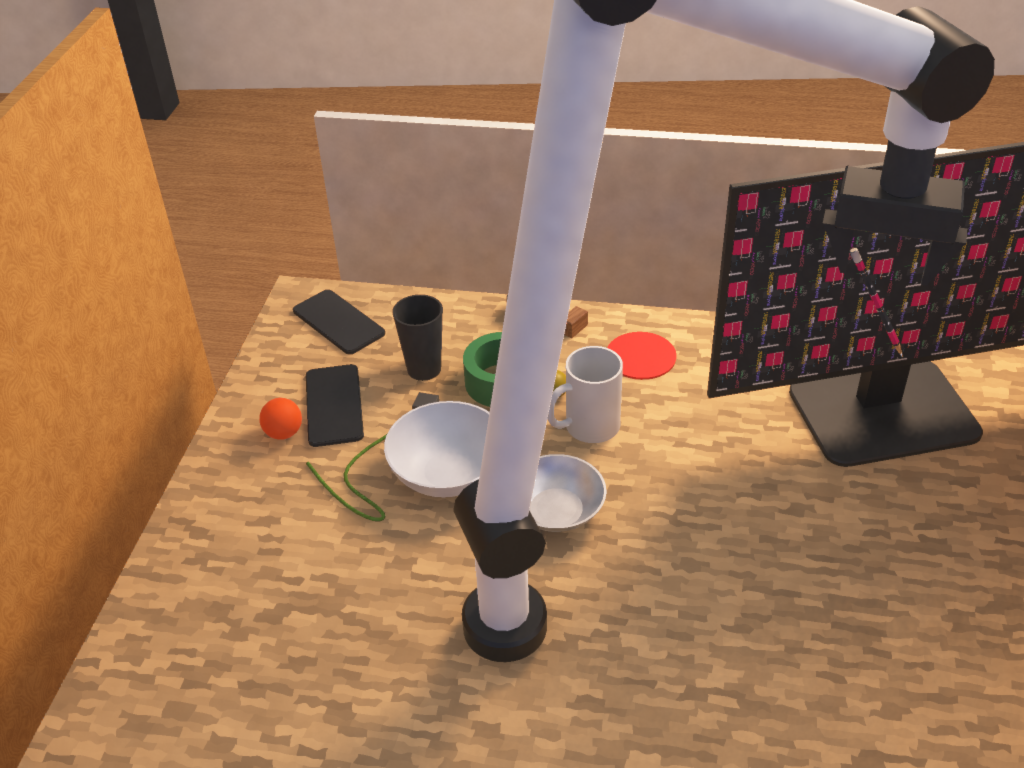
Is the block at [576, 321] further away from the camera than point [994, 723]? Format: JSON -> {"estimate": true}
Check: the bowl at [438, 447] nearer than 300 cm to camera? Format: JSON -> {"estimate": true}
Would you say point [875, 167] or point [984, 462] is farther from the camera? Format: JSON -> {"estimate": "point [984, 462]"}
Tell me how far into the scene the cup at [420, 334] sits, measured from the camera. In cm, please. Format: JSON -> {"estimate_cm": 160}
